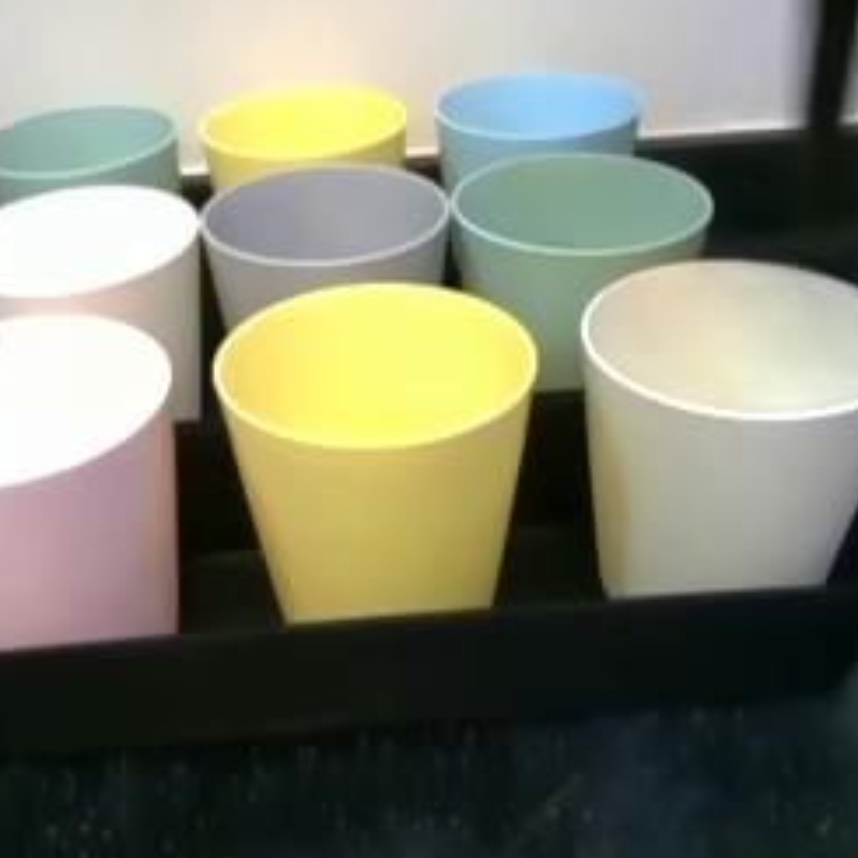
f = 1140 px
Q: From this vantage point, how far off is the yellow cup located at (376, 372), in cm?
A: The estimated depth of the yellow cup located at (376, 372) from the camera is 31.1 cm.
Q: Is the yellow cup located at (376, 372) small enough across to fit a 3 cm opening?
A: no
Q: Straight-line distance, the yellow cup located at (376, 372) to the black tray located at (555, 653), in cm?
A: A straight line from the yellow cup located at (376, 372) to the black tray located at (555, 653) would be 8.9 cm long.
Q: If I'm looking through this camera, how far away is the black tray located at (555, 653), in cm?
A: The distance between the lens and the black tray located at (555, 653) is 27.4 cm.
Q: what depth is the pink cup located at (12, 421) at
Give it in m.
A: The z-distance from the camera to the pink cup located at (12, 421) is 0.300 m.
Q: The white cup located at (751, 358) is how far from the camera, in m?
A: From the lens, the white cup located at (751, 358) is about 0.296 m away.
